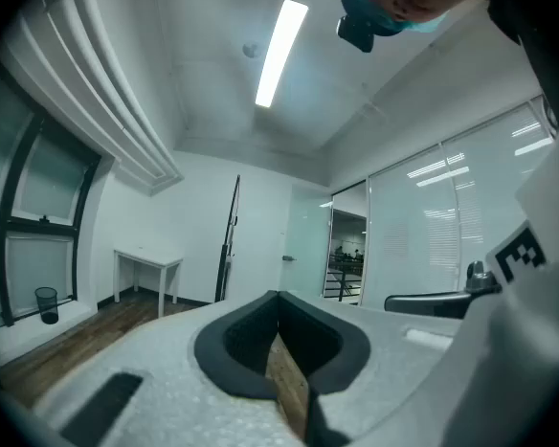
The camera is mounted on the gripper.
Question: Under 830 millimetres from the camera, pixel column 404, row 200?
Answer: No

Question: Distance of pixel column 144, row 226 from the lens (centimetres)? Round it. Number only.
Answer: 190

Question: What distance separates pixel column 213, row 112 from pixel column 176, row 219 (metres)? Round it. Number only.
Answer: 2.12

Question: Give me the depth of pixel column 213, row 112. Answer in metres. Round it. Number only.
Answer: 2.21

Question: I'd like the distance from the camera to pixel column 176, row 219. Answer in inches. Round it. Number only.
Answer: 82

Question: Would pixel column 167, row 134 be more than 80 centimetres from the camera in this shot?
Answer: Yes

